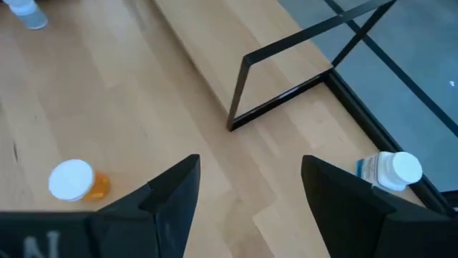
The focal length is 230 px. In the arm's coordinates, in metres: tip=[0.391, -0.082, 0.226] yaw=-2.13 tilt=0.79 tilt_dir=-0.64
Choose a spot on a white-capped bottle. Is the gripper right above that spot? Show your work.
White-capped bottle: pixel (390, 172)
Spot straight below the gripper: (222, 210)
Offset right in the picture ≈ 0.210 m
Offset up in the picture ≈ 0.040 m
Picture right, in the arm's axes = (cos(yaw), sin(yaw)) = (cos(-2.13), sin(-2.13)) = (-0.531, -0.848)
Picture up, in the arm's axes = (-sin(yaw), cos(yaw)) = (0.848, -0.531)
Move = offset right × picture right + offset up × picture up = 0.210 × (-0.531, -0.848) + 0.040 × (0.848, -0.531) = (-0.078, -0.199) m
Goal = tip + move = (0.391, -0.082) + (-0.078, -0.199) = (0.313, -0.281) m
Length of the move = √((-0.078)² + (-0.199)²) = 0.214 m
Lined up (within 0.02 m)? 0.214 ≥ 0.02, so no
